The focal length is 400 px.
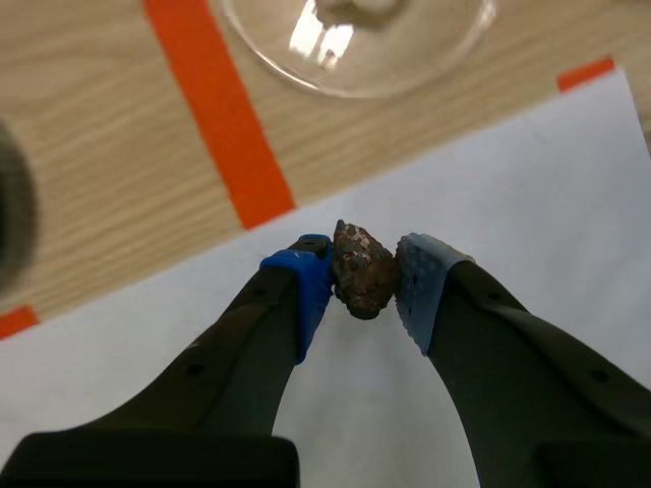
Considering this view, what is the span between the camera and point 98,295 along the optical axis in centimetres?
14.1

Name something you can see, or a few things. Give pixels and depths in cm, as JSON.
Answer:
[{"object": "mineral", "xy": [363, 271], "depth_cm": 13.6}]

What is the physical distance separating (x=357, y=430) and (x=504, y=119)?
4.80 inches

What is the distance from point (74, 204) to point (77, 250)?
1.6 centimetres

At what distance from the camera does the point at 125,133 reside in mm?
133

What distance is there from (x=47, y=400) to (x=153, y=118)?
110mm

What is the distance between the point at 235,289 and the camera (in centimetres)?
14.1

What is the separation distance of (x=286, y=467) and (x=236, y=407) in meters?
0.034

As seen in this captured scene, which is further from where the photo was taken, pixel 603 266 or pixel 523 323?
pixel 603 266

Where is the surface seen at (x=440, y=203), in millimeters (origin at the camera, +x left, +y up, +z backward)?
(-38, 16, -137)

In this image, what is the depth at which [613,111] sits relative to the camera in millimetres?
133

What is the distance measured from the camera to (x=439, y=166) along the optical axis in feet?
0.443

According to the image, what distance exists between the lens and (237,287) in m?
0.140

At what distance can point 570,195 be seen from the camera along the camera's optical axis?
0.137 m

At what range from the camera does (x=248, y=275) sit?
0.140 meters

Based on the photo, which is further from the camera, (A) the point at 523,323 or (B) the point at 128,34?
(B) the point at 128,34

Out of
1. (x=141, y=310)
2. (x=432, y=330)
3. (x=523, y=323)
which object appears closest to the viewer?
(x=523, y=323)

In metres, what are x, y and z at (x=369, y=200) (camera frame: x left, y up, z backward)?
(-0.014, 0.017, -0.137)
